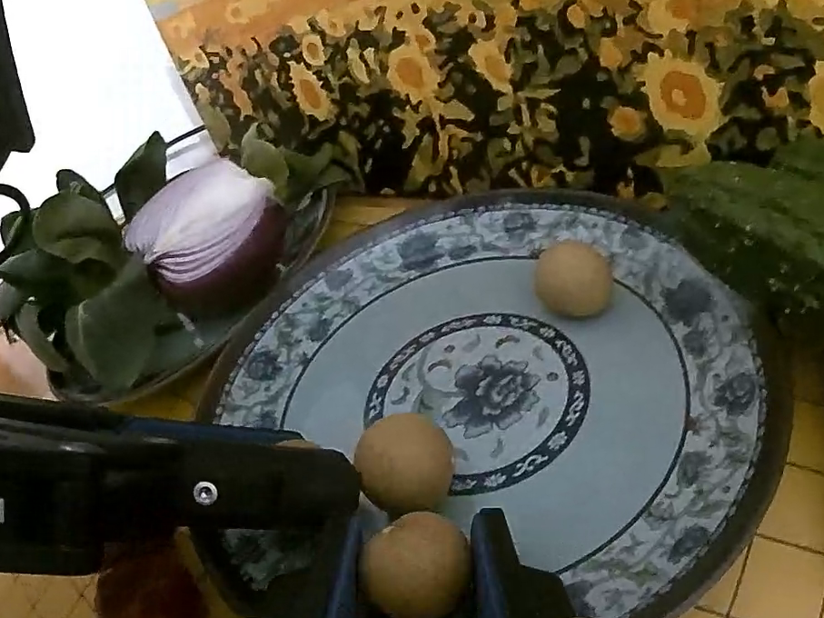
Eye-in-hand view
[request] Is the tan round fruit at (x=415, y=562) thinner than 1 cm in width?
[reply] No
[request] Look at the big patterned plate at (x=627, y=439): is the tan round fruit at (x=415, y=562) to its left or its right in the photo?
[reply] Left
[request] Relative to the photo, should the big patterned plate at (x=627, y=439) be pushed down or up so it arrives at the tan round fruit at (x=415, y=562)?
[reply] Down
